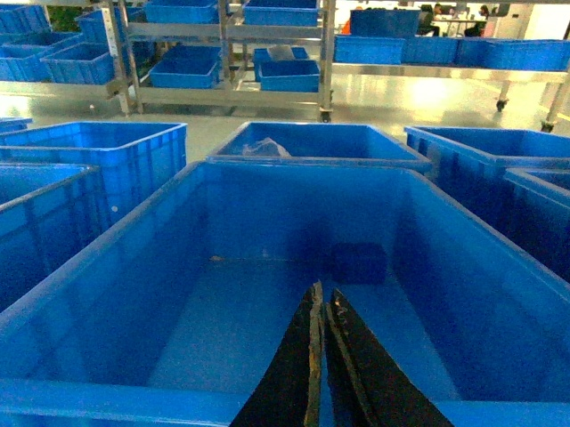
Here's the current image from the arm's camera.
<question>Of the point at [505, 267] and the point at [228, 213], which one is farther from the camera?</question>
<answer>The point at [228, 213].</answer>
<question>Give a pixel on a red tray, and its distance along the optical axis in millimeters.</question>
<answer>There isn't a red tray in this view.</answer>
<question>Point to a blue bin, then give the depth in millimeters.</question>
<answer>[108, 268], 255 millimeters</answer>
<question>which is nearer, the point at [229, 140] or the point at [317, 374]</question>
<answer>The point at [317, 374] sits closer.</answer>
